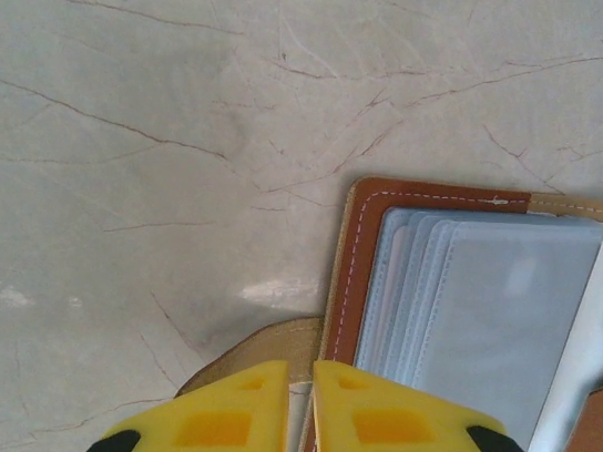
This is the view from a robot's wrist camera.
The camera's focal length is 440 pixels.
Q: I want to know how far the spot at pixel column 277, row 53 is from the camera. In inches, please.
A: Around 3.8 in.
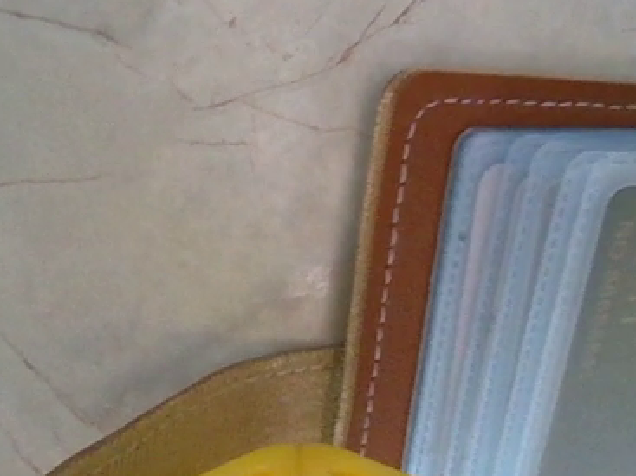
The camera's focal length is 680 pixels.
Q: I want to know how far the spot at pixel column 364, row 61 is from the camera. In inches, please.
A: Around 3.4 in.
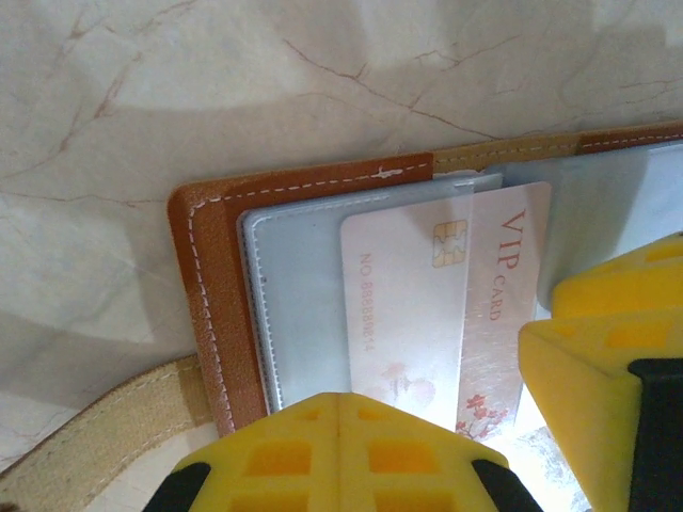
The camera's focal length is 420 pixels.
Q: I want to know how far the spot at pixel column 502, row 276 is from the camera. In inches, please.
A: Around 4.3 in.
